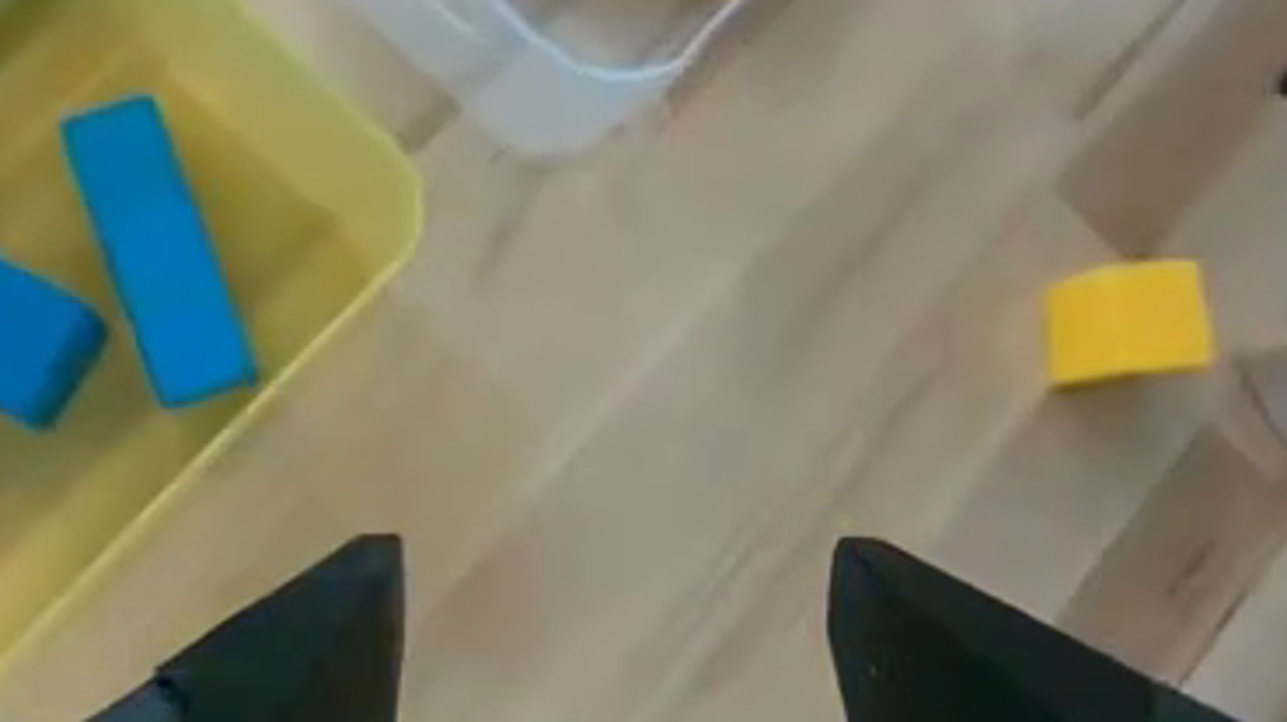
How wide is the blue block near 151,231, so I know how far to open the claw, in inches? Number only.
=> 1.0
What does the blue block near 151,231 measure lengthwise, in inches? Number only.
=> 3.0
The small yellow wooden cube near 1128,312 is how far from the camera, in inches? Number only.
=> 12.1
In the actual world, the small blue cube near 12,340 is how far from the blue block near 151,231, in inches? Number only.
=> 1.6
